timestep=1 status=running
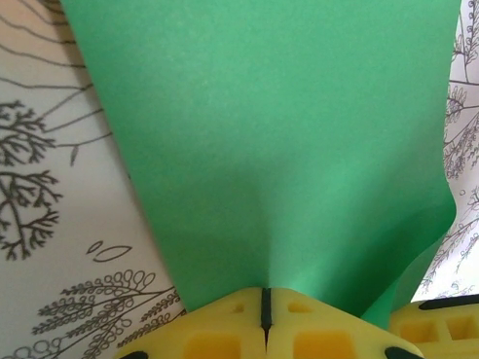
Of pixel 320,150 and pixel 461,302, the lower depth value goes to pixel 320,150.
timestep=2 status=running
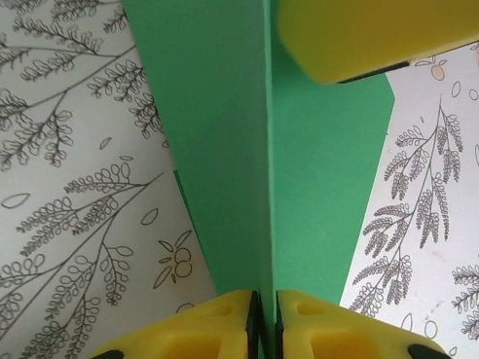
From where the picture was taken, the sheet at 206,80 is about 13.2 centimetres away.
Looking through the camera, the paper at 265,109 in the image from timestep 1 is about 7.2 centimetres away.
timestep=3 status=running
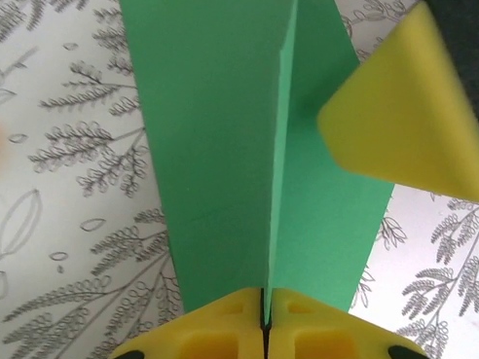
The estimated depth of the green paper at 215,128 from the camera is 13.8 centimetres.
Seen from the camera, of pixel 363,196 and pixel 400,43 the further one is pixel 363,196.
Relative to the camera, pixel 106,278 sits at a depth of 12.0 centimetres.
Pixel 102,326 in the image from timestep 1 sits 7.1 centimetres from the camera.
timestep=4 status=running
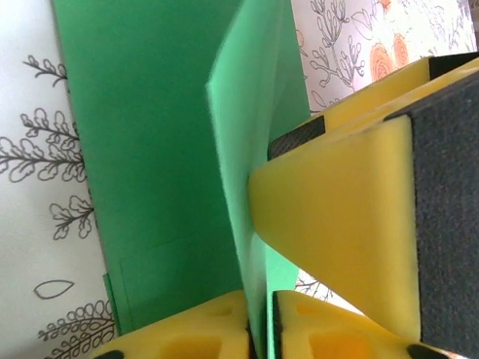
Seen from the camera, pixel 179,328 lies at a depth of 7.3 centimetres.
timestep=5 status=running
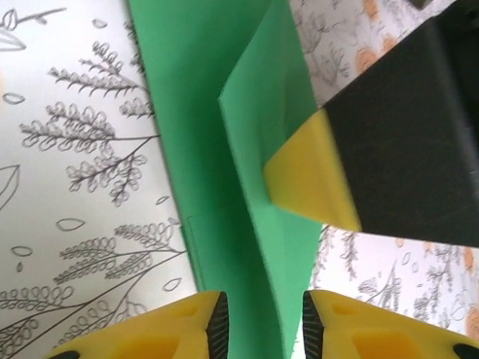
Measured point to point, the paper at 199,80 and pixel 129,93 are 2.8 centimetres apart.
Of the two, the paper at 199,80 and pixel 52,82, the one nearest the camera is pixel 52,82.
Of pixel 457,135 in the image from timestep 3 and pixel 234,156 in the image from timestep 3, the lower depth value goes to pixel 457,135 in the image from timestep 3.
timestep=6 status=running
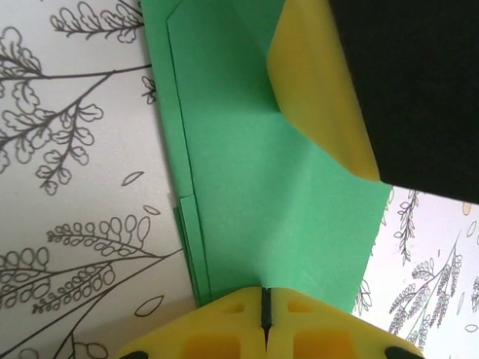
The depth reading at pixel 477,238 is 17.6 centimetres.
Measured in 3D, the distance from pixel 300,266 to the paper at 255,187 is 2.8 centimetres.
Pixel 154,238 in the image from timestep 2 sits 11.7 centimetres from the camera.
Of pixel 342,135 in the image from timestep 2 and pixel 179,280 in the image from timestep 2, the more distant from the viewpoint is pixel 342,135 in the image from timestep 2.
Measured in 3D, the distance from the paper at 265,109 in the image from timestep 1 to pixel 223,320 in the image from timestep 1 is 4.2 centimetres.
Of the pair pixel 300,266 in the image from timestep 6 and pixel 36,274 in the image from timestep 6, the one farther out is pixel 300,266 in the image from timestep 6.
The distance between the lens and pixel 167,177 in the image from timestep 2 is 12.4 centimetres.
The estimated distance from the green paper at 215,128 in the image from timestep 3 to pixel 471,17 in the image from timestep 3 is 9.6 centimetres.
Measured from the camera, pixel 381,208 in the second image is 14.5 centimetres away.
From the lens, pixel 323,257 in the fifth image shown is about 17.4 centimetres away.
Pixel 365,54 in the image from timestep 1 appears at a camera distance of 8.0 centimetres.
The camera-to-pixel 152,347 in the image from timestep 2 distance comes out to 6.6 centimetres.
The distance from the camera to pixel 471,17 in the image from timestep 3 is 5.1 centimetres.
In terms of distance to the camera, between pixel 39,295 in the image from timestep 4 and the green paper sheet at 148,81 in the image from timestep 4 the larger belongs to the green paper sheet at 148,81 in the image from timestep 4.
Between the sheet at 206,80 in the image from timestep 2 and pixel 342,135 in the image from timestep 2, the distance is 5.6 centimetres.
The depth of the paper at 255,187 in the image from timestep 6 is 9.1 centimetres.
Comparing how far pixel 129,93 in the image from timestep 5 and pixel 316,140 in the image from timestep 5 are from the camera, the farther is pixel 129,93 in the image from timestep 5.
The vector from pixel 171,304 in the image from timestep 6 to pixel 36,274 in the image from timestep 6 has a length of 2.8 centimetres.
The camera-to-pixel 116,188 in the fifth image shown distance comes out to 11.8 centimetres.
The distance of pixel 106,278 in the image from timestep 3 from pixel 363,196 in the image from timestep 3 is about 9.5 centimetres.
